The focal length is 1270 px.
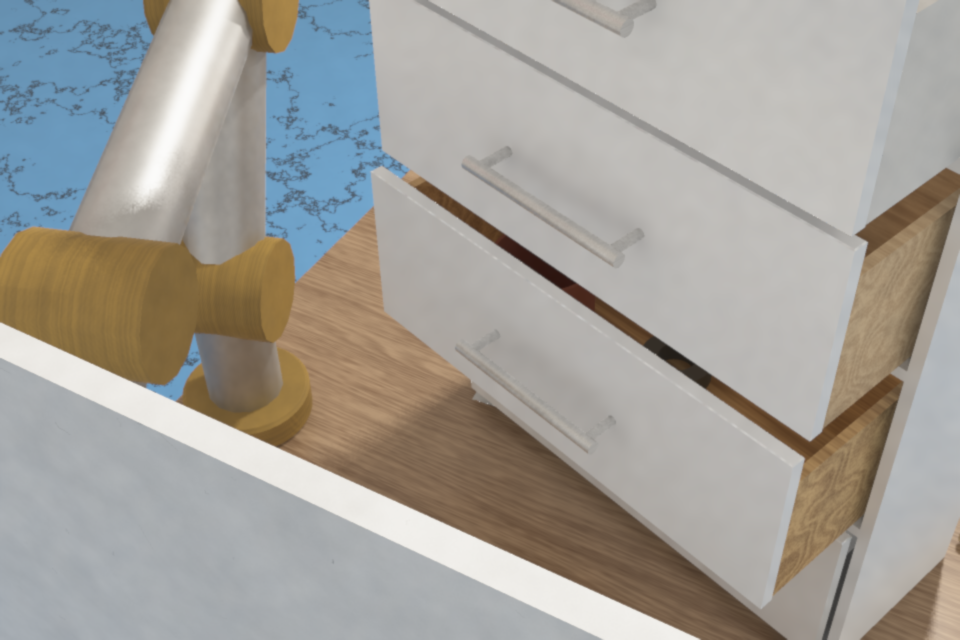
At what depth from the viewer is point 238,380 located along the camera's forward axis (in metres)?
1.229

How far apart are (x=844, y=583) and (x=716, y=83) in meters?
0.482

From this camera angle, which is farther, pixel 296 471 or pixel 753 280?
pixel 753 280

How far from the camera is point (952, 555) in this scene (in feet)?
3.803

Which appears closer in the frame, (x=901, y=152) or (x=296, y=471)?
(x=296, y=471)

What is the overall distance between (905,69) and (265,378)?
769 mm

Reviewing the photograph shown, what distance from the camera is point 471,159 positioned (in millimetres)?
883

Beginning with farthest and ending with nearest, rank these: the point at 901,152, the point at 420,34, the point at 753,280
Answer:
1. the point at 420,34
2. the point at 753,280
3. the point at 901,152

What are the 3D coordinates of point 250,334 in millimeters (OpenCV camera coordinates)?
(-210, 13, 1165)

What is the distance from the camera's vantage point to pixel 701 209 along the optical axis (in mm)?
772

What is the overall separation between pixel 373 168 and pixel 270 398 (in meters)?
1.788

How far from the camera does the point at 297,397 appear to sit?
127.3 centimetres

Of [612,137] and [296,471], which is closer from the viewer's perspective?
[296,471]

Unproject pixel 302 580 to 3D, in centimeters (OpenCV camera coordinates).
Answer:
(-9.2, 13.5, 65.7)

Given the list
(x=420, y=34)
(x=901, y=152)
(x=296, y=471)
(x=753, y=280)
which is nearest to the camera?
(x=296, y=471)

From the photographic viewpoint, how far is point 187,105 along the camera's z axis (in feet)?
3.164

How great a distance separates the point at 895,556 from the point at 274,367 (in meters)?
0.600

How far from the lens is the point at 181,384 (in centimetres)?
249.1

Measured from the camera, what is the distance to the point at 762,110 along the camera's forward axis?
0.685 meters

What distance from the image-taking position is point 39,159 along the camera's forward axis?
3.052 metres

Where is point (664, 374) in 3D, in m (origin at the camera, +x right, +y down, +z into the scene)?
(0.125, 0.037, 0.863)

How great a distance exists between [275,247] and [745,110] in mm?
575

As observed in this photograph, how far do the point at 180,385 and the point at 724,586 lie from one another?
158.9 cm
